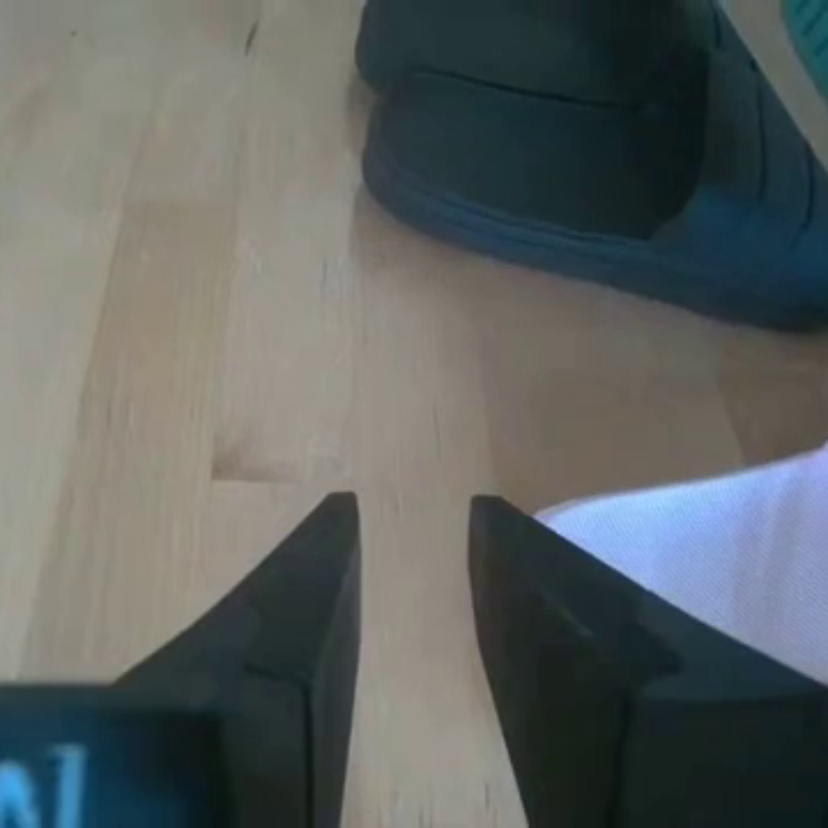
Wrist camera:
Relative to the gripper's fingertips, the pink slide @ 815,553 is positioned 134 millimetres right, 66 millimetres down and 105 millimetres forward.
